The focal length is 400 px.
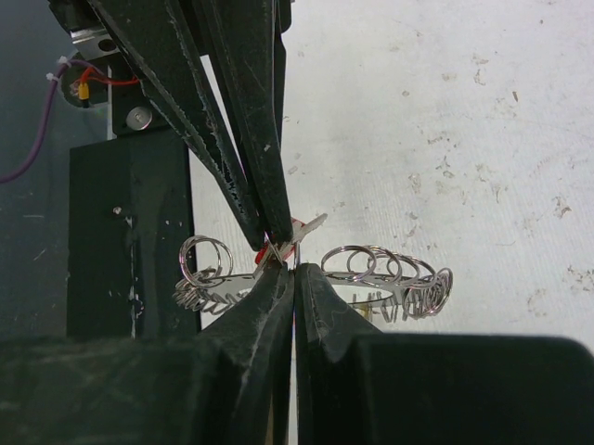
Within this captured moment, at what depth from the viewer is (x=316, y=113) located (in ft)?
1.414

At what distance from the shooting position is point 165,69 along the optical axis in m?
0.096

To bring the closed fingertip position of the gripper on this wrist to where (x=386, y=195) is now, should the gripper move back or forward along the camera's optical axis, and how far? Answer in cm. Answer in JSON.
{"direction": "forward", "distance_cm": 24.5}

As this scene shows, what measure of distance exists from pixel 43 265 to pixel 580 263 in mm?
523

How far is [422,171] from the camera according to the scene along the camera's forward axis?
39.7 cm

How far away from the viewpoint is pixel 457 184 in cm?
38.8

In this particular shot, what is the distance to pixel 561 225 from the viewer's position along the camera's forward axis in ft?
1.195

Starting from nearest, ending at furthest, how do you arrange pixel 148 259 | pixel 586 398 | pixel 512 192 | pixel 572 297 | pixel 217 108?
pixel 586 398 < pixel 217 108 < pixel 572 297 < pixel 512 192 < pixel 148 259

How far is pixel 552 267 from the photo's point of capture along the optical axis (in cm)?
35.5

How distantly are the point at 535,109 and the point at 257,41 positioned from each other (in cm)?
39.8

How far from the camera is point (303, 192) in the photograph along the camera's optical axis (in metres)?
0.407

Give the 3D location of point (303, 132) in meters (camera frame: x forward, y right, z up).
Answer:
(0.427, 0.007, 0.096)

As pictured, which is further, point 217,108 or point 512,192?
point 512,192

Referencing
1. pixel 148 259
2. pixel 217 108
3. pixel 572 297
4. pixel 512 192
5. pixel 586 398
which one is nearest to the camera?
pixel 586 398

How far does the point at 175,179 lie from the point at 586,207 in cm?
40.2

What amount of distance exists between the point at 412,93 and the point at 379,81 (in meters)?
0.038

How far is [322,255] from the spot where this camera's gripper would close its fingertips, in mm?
238

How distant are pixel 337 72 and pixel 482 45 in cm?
15.8

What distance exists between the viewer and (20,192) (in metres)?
0.451

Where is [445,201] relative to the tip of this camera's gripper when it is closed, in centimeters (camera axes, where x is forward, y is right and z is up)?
(23.6, 14.3, 3.8)

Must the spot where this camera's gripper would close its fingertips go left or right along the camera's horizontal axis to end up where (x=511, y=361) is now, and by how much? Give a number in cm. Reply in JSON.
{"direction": "right", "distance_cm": 1.9}

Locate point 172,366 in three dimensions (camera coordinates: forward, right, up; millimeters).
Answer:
(34, -11, -12)

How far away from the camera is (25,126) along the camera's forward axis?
1.565 feet

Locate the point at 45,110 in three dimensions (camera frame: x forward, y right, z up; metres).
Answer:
(0.477, -0.299, 0.133)

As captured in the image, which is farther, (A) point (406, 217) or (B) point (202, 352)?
(A) point (406, 217)

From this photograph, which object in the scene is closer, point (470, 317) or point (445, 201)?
point (470, 317)

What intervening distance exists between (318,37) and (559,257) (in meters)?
0.338
